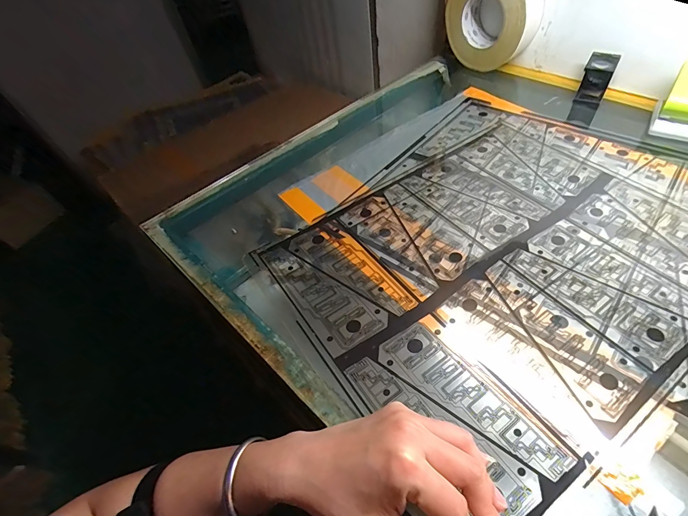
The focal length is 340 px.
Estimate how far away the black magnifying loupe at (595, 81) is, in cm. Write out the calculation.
Opposite edges: (607, 52), (585, 103)
Physical size ≈ 8.2 cm
Size in pixels = √((607 - 585)² + (103 - 52)²) = 56 px
Distance = focal length × physical size / size in pixels = 340 × 8.2 / 56 = 49.8 cm
